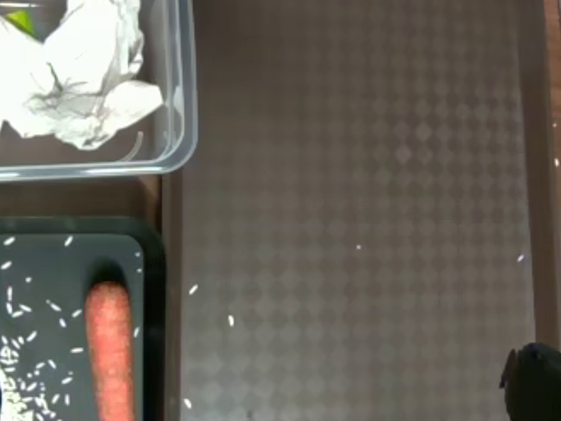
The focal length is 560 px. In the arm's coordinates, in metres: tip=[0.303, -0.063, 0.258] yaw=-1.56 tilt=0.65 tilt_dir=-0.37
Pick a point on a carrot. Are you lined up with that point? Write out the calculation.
Carrot: at (109, 300)
Going straight down, the gripper lands at: (126, 289)
Offset right in the image ≈ -0.011 m
Offset up in the image ≈ -0.005 m
Image right, in the arm's axes = (cos(yaw), sin(yaw)) = (cos(-1.56), sin(-1.56)) = (0.011, -1.000)
Image up, in the arm's axes = (-sin(yaw), cos(yaw)) = (1.000, 0.011)
Move = offset right × image right + offset up × image up = -0.011 × (0.011, -1.000) + (-0.005) × (1.000, 0.011) = (-0.005, 0.011) m
Target = tip + move = (0.303, -0.063) + (-0.005, 0.011) = (0.298, -0.052) m
Distance to move = √((-0.005)² + 0.011²) = 0.012 m
Lined up (within 0.02 m)? 0.012 < 0.02, so yes
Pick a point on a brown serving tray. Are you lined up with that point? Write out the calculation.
Brown serving tray: at (358, 198)
Going straight down, the gripper lands at: (126, 289)
Offset right in the image ≈ 0.162 m
Offset up in the image ≈ 0.064 m
Image right, in the arm's axes = (cos(yaw), sin(yaw)) = (cos(-1.56), sin(-1.56)) = (0.011, -1.000)
Image up, in the arm's axes = (-sin(yaw), cos(yaw)) = (1.000, 0.011)
Move = offset right × image right + offset up × image up = 0.162 × (0.011, -1.000) + 0.064 × (1.000, 0.011) = (0.066, -0.161) m
Target = tip + move = (0.303, -0.063) + (0.066, -0.161) = (0.369, -0.224) m
Distance to move = √(0.066² + (-0.161)²) = 0.174 m
Lined up (within 0.02 m)? 0.174 ≥ 0.02, so no
